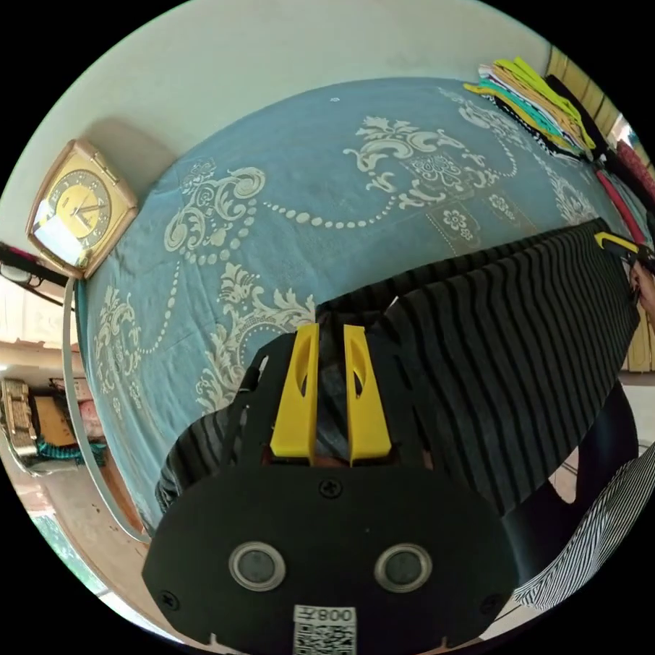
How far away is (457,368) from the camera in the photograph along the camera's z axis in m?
0.194

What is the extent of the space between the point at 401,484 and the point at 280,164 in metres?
0.445

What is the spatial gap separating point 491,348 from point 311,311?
229mm

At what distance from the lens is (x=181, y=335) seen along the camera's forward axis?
283 mm

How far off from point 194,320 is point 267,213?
0.204 metres

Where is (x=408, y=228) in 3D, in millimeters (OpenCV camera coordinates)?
(112, -138, 251)

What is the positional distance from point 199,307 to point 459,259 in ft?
1.216

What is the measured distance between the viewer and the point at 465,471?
17.0cm

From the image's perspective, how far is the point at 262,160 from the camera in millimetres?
311

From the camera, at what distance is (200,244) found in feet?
0.990

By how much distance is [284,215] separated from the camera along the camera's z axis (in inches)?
11.12

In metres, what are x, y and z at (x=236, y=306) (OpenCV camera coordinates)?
(-0.129, -0.030, 0.272)

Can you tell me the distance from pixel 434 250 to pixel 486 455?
272 mm

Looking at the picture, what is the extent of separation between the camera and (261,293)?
269mm

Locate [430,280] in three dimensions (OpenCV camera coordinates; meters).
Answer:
(0.114, -0.053, 0.206)

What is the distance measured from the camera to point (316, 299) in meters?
0.257

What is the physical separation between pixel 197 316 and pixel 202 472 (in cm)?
22.6

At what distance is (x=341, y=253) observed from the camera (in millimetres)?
260
